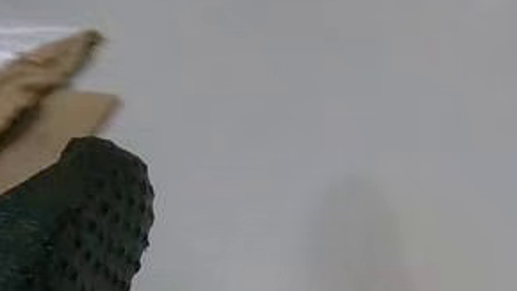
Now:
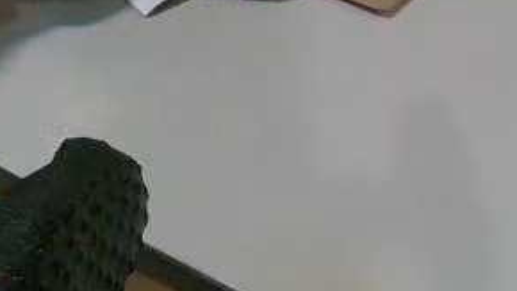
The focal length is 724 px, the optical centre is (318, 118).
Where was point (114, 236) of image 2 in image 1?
on the gripper
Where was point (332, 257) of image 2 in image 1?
out of view
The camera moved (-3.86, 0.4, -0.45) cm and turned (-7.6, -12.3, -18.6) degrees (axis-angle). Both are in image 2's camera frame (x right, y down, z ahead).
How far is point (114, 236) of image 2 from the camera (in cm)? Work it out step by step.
Same point in image 1: it moves with the camera, so can't triangulate
Depth ≈ 8.8 cm
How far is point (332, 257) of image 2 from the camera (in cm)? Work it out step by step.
Same point in image 1: out of view, so can't triangulate
Depth ≈ 16.8 cm
